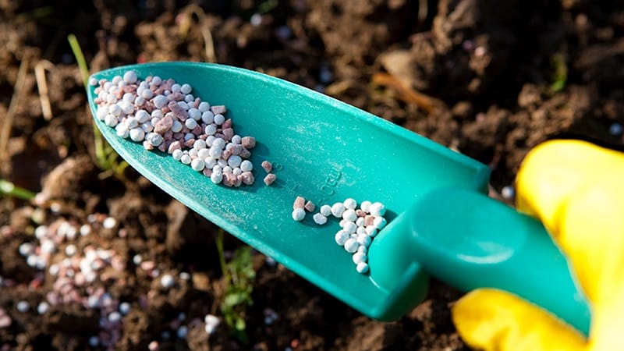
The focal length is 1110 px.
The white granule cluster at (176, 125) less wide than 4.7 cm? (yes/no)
Yes.

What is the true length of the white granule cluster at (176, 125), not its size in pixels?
About 7.8 cm.

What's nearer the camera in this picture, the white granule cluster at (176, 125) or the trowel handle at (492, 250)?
The trowel handle.

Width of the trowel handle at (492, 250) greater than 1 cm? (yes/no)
Yes.

